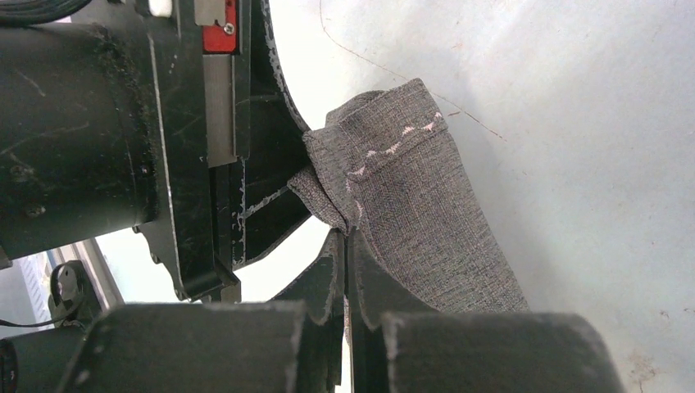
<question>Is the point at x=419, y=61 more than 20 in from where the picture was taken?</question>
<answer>nope</answer>
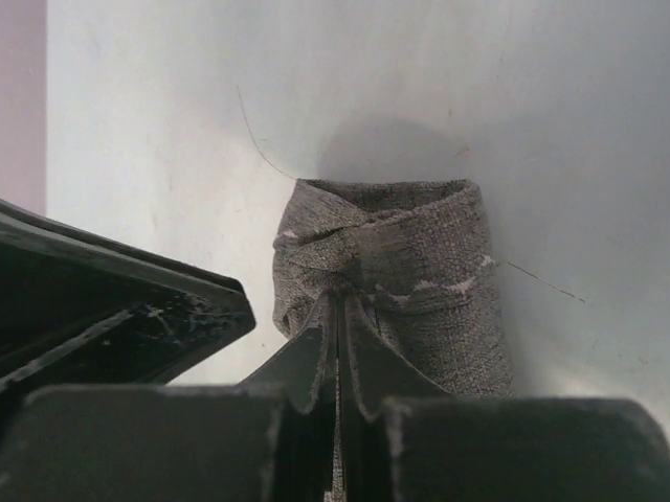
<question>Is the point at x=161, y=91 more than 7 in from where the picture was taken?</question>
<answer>yep</answer>
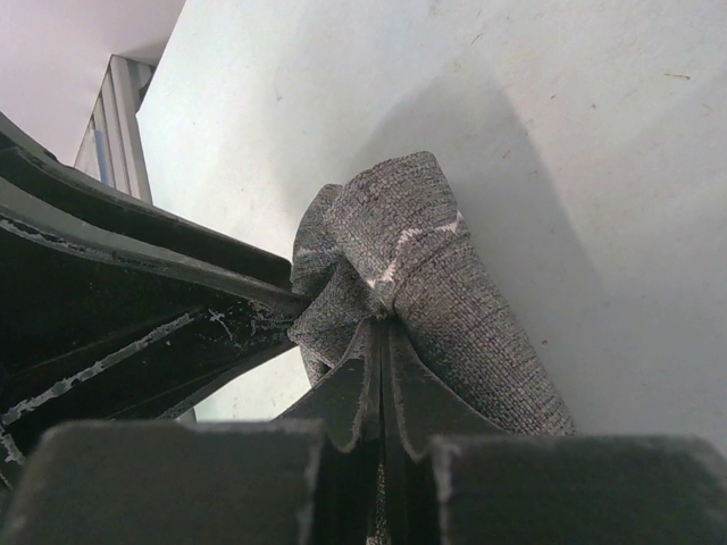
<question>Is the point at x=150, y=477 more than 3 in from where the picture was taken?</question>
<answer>nope</answer>
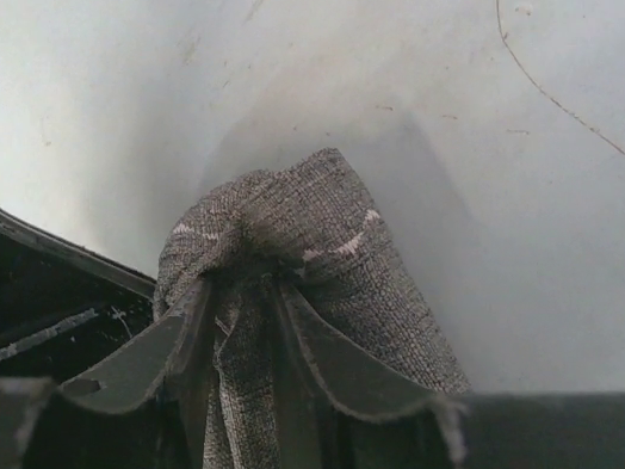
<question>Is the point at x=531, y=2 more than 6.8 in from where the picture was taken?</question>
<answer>nope</answer>
